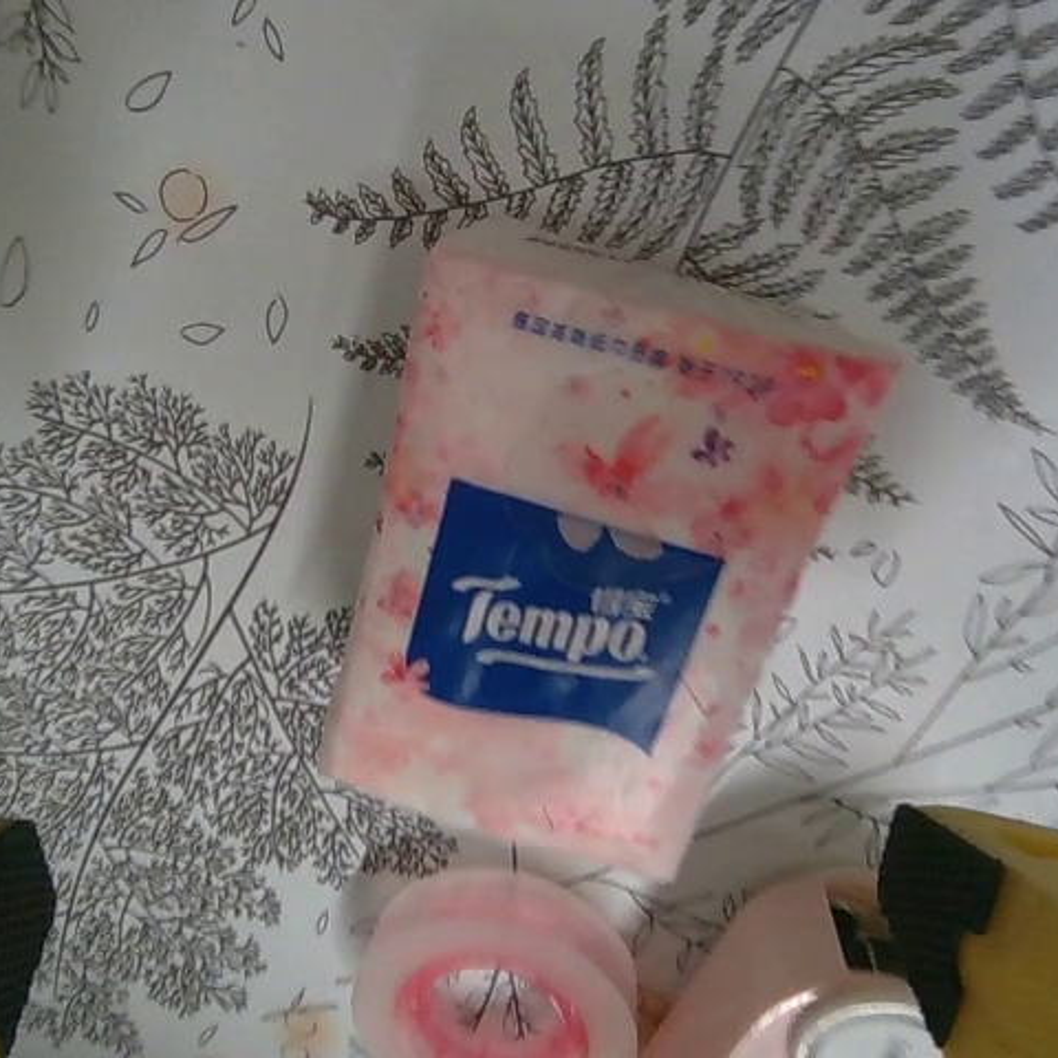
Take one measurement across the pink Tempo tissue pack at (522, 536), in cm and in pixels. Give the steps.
Real size ≈ 4.9 cm
Edge pixels: (383, 493), (779, 616)
Size in the image = √((779 - 383)² + (616 - 493)²) = 415 px
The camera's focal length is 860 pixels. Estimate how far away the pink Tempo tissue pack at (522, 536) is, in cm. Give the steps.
Depth = focal length · real size / size in the image = 860 · 4.9 / 415 = 10.2 cm
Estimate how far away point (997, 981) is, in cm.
7.6
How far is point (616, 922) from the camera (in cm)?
15.2
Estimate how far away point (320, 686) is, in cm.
14.7
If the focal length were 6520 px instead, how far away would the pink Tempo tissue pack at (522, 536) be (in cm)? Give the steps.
Depth = focal length · real size / size in the image = 6520 · 4.9 / 415 = 77.0 cm
